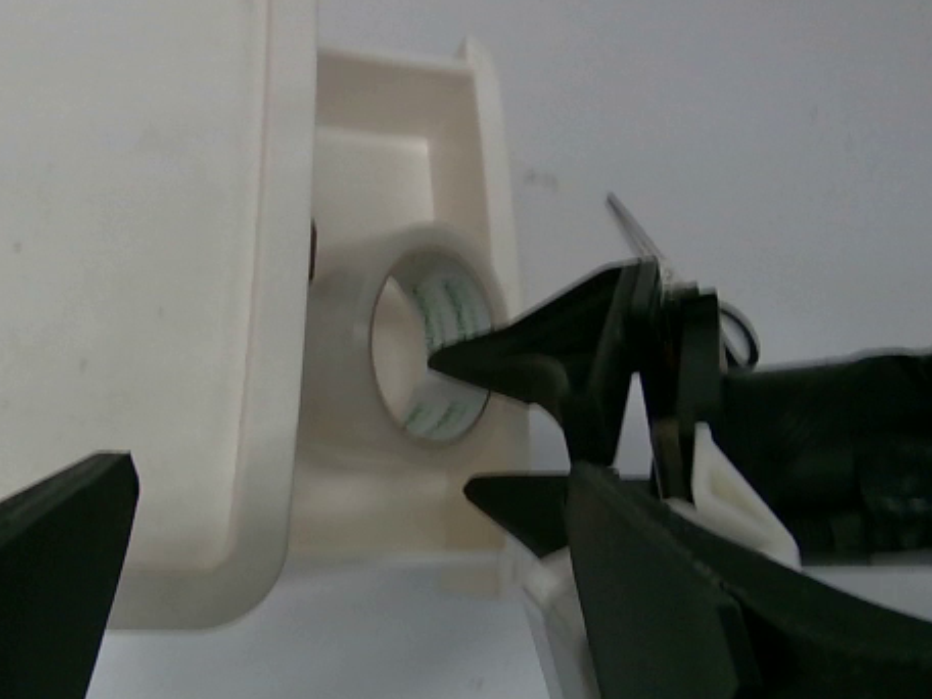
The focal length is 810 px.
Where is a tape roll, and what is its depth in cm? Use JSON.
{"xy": [360, 415], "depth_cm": 29.9}
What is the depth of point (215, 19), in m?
0.26
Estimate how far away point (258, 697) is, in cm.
44.0
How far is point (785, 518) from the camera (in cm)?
20.6
